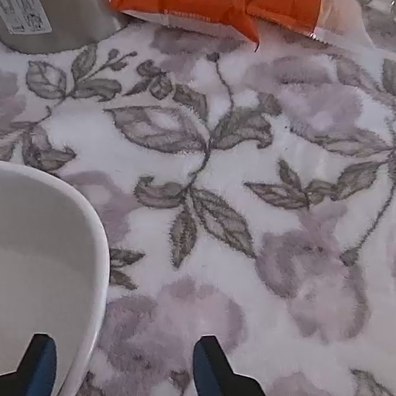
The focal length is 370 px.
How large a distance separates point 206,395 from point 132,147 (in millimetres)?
141

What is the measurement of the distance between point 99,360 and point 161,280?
0.048 meters

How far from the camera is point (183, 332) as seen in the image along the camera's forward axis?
0.526 feet

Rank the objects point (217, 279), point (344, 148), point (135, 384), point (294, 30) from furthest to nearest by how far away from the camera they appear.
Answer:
point (294, 30) > point (344, 148) > point (217, 279) > point (135, 384)

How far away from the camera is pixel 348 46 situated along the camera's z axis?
0.230m

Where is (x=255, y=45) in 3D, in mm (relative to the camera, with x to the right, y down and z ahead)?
(42, -104, 238)

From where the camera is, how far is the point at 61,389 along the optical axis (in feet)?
0.310

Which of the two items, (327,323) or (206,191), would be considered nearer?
(327,323)

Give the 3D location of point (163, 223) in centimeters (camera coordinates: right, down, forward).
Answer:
(-1.7, 1.3, 18.3)

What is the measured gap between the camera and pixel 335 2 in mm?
214

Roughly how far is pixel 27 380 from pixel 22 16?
22.8 cm

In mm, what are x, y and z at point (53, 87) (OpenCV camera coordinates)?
(-91, -75, 225)

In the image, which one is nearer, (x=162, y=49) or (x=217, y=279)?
(x=217, y=279)

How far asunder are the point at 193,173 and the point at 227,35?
107mm

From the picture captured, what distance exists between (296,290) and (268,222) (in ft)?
0.118

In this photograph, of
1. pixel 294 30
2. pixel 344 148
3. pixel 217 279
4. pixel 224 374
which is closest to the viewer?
pixel 224 374

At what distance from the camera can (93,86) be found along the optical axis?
0.224 m

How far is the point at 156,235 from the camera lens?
7.10 inches

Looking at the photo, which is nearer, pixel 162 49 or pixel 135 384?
pixel 135 384

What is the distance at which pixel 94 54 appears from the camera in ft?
0.781

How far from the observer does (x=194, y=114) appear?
0.211m

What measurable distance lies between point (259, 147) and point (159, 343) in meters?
0.115

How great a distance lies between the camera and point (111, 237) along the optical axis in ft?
0.589
